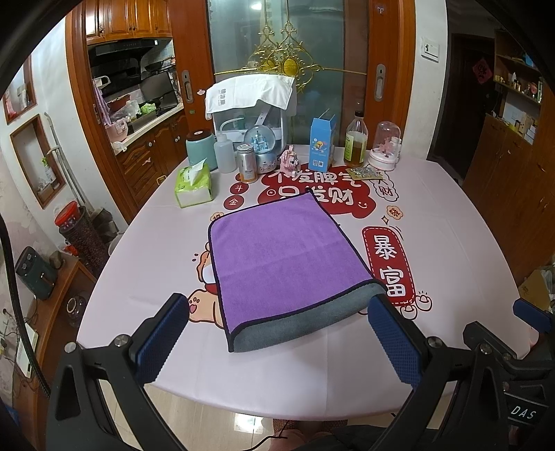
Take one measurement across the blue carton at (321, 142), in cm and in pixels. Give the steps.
Actual size ≈ 7.5 cm
Edges: (309, 141), (334, 144)
Size in the image = √((334 − 309)² + (144 − 141)²) = 25 px
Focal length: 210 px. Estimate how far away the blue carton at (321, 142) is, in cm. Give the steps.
Depth = focal length × actual size / size in the image = 210 × 7.5 / 25 = 63.0 cm
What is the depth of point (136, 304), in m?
0.362
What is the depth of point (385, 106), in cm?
67.1
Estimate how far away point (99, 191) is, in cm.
110.7
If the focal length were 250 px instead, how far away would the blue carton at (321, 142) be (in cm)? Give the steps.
Depth = focal length × actual size / size in the image = 250 × 7.5 / 25 = 75.0 cm
